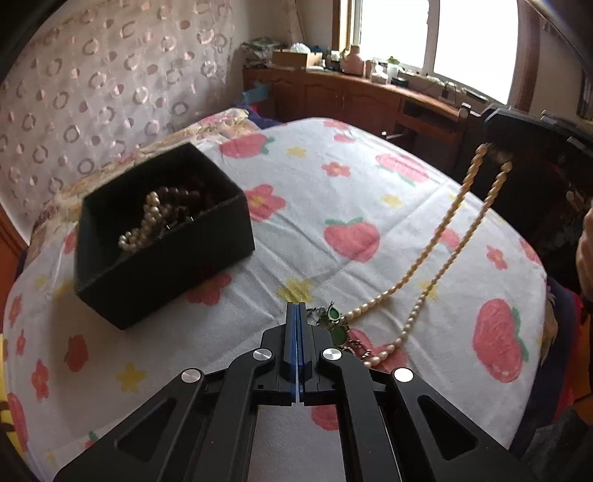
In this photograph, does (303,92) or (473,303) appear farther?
(303,92)

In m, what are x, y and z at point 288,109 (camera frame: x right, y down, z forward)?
(-0.055, -1.115, 1.526)

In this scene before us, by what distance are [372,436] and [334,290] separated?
118 mm

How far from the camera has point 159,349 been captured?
0.407 feet

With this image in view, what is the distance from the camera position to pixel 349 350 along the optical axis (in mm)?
127

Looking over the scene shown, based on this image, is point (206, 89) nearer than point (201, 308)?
No

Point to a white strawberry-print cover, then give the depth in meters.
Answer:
(352, 237), 0.189 meters

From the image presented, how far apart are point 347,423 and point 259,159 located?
0.285 m

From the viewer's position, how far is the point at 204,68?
51.87 inches

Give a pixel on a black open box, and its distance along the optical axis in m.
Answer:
(162, 237), 0.111 m

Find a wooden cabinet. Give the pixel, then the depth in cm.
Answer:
(352, 96), 111.4 cm

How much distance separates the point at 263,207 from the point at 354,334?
13.9 centimetres

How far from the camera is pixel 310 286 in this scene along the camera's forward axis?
15.9cm

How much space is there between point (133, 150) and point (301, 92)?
4.676 ft

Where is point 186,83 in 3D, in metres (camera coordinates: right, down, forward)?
(-0.895, -1.387, 1.330)

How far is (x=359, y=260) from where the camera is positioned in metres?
0.174

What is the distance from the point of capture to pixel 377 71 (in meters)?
1.033

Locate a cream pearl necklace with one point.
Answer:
(426,259)

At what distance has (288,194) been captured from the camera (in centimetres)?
22.4

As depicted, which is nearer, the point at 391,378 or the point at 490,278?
the point at 391,378

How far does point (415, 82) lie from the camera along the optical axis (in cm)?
102.6
